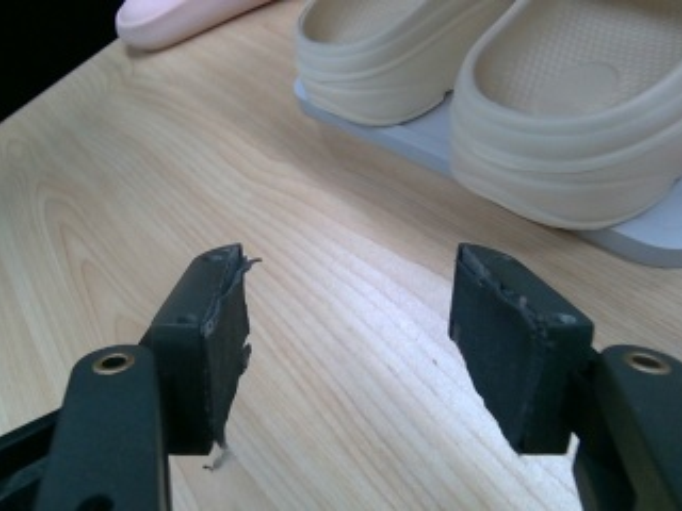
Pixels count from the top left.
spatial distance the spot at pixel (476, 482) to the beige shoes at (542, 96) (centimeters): 15.1
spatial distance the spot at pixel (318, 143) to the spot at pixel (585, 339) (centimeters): 22.8
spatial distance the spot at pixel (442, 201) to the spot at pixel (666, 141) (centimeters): 9.3
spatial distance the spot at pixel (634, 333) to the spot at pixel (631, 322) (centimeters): 0.4
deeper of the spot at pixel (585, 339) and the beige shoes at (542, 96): beige shoes at (542, 96)
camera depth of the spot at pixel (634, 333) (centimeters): 17.3
